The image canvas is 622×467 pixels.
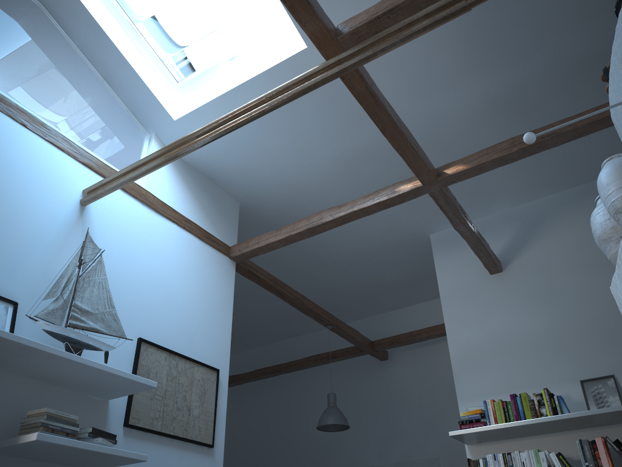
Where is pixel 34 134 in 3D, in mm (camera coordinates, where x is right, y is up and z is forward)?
(-1978, 706, 3852)

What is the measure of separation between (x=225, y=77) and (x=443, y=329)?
441 centimetres

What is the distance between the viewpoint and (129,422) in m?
3.75

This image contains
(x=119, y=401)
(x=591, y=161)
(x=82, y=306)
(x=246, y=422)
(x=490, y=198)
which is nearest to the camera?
(x=82, y=306)

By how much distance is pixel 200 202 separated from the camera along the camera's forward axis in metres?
5.27

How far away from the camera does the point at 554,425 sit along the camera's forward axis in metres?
4.59

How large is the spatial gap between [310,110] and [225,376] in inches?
97.0

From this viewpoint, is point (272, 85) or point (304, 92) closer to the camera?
point (304, 92)

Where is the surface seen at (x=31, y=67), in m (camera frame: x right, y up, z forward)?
(-2.13, 1.26, 4.10)

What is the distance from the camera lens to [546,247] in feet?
18.4

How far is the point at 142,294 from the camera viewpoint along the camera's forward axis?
13.9 feet

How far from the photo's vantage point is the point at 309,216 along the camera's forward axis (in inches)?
198

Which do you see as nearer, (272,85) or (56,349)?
(56,349)

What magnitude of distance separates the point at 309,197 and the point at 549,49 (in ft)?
8.80

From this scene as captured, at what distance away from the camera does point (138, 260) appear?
433cm

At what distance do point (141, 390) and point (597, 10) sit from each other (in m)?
4.19

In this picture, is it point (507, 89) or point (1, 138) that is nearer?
point (1, 138)

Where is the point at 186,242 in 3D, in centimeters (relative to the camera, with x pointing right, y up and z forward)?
(-114, -8, 490)

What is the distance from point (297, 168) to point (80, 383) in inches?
114

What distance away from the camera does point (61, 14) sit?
4.43 metres

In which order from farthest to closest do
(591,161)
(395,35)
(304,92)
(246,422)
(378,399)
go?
(246,422)
(378,399)
(591,161)
(304,92)
(395,35)

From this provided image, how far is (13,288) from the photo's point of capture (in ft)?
11.0

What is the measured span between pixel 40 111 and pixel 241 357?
6.37 meters
